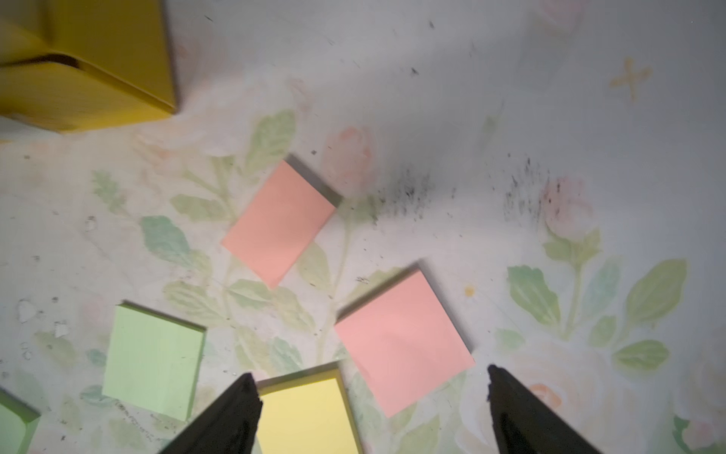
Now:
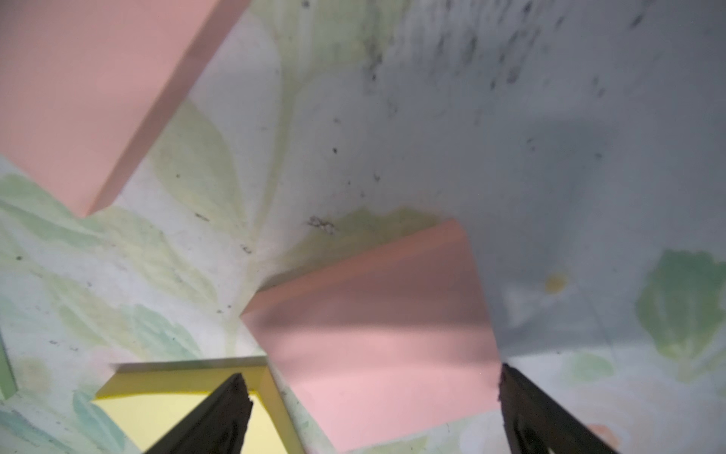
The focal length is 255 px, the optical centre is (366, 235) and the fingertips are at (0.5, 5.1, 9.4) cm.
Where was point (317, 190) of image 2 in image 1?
[359, 266]
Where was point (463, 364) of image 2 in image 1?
[441, 339]
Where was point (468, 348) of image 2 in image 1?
[441, 330]
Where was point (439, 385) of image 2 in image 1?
[430, 354]
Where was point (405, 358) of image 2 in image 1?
[408, 338]
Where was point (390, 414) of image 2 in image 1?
[408, 382]
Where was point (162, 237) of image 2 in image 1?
[295, 297]
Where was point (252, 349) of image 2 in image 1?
[330, 357]
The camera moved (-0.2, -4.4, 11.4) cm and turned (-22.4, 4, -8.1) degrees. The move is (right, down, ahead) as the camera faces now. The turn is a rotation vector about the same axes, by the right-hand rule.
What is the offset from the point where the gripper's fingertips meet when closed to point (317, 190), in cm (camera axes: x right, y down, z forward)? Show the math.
In image 1: (359, 266)
Lens distortion: small, but non-square pixels can throw off triangulation
Depth by eye ≈ 7.9 cm
Right of the camera = (x − centre x) × depth ÷ focal length = (317 − 366) × 7.9 ÷ 255 = -1.5 cm
Down from the camera = (y − centre y) × depth ÷ focal length = (190 − 235) × 7.9 ÷ 255 = -1.4 cm
From the fingertips = (right, down, depth) − fingertips = (-1.5, -1.4, 7.9) − (0.5, 5.1, 9.4) = (-2.0, -6.5, -1.5) cm
Would the fingertips close on that exact spot? no
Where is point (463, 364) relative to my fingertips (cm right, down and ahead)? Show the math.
In image 1: (441, 339)
Lens distortion: small
With the camera's turn undone = (441, 339) rotated by (22.4, -4, 8.1) degrees = (410, 241)
Parallax in y = 241 − 364 = -123 px
Pixels from centre = 241 − 235 = 6 px
Depth = (focal length × move down − pixels from centre × move ahead) ÷ parallax = (255 × (-4.4) − 6 × 11.4) ÷ (-123) = (-1122 − 68.4) ÷ (-123) = -1190.4 ÷ (-123) = 9.7 cm
Right of the camera ≈ 3.6 cm
Down from the camera ≈ 4.6 cm
From the fingertips = (right, down, depth) − fingertips = (3.6, 4.6, 9.7) − (0.5, 5.1, 9.4) = (3.1, -0.5, 0.3) cm
Would the fingertips close on that exact spot? maybe
